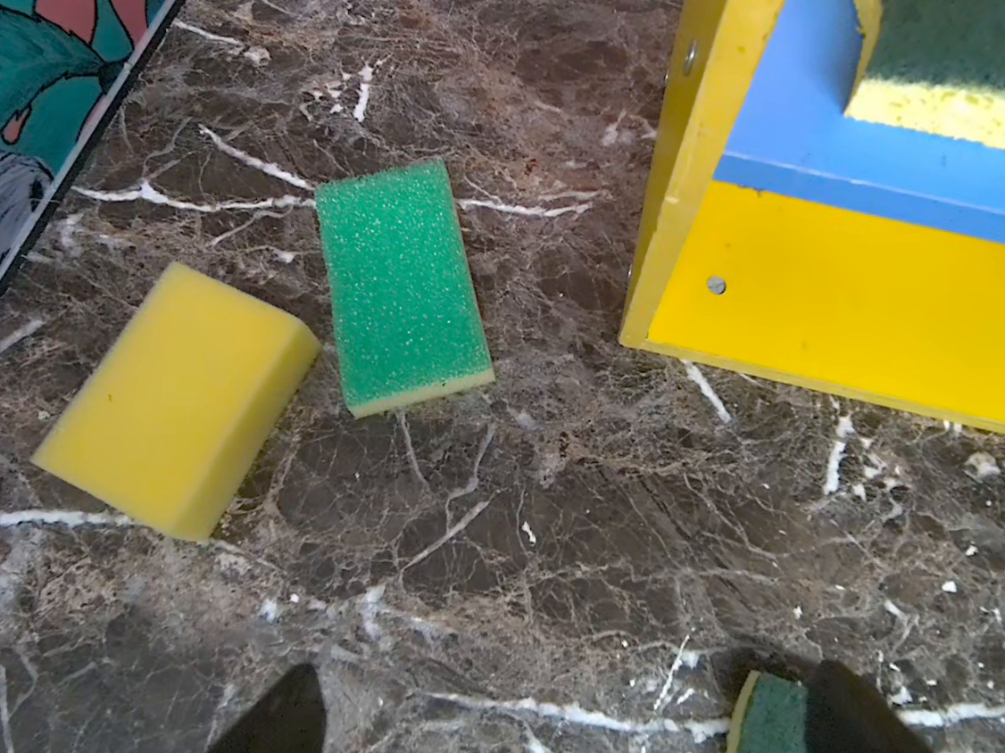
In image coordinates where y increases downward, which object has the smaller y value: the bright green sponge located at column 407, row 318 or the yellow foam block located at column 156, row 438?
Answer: the bright green sponge
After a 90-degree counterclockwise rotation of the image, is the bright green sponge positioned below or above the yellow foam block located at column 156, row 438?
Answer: above
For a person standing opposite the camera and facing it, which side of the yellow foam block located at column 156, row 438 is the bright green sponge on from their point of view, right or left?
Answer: left
